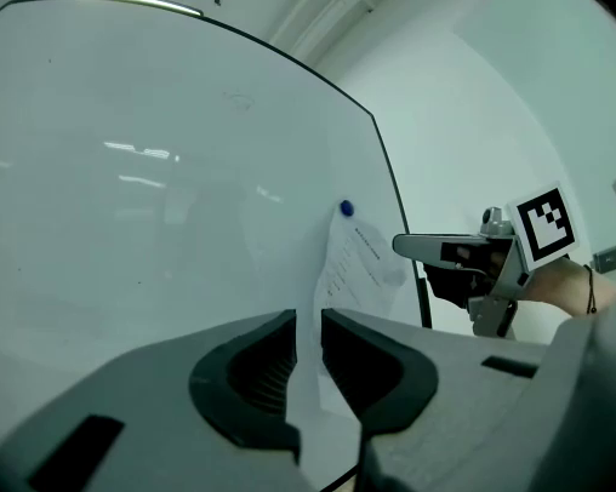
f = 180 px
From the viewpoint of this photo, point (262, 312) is 19 cm away.
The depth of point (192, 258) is 16 cm.
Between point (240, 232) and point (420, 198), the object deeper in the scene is point (420, 198).
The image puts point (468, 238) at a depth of 15 cm.
